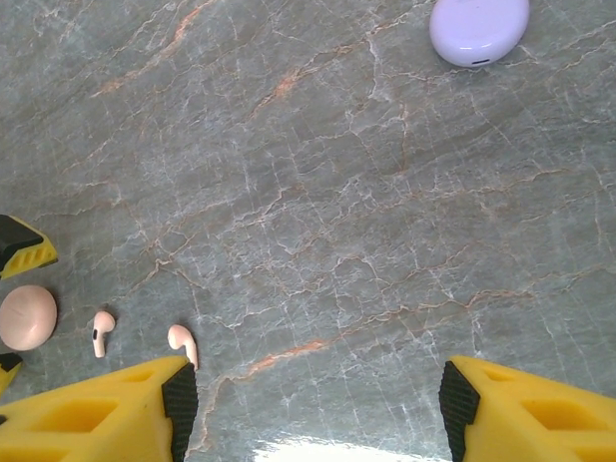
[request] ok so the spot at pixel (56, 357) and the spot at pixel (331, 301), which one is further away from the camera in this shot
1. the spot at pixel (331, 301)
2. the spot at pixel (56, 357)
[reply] 2
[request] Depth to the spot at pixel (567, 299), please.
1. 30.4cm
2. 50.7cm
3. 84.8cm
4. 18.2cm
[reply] 4
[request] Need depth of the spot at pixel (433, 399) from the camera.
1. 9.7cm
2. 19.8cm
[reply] 2
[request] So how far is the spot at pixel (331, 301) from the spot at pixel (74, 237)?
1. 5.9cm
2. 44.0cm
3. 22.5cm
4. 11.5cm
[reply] 3
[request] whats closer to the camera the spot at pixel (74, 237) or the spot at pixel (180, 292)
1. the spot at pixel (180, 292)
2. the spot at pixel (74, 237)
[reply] 1
